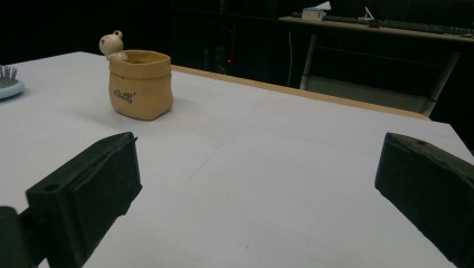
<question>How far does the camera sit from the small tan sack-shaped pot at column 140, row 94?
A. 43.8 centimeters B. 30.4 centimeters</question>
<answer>B.</answer>
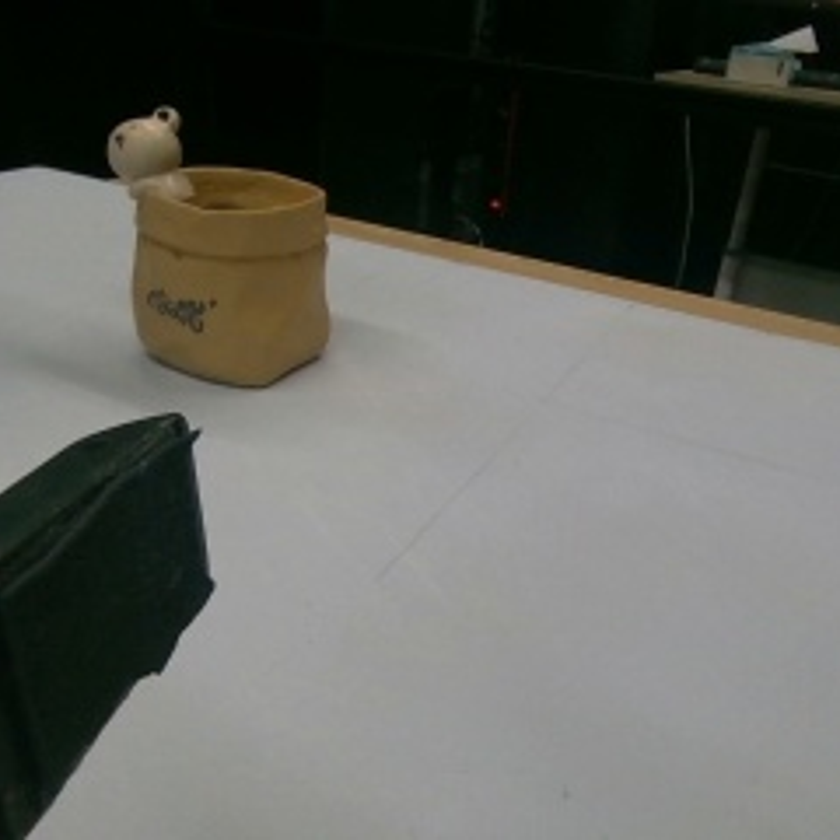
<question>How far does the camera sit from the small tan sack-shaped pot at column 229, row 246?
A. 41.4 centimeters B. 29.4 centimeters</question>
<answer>B.</answer>
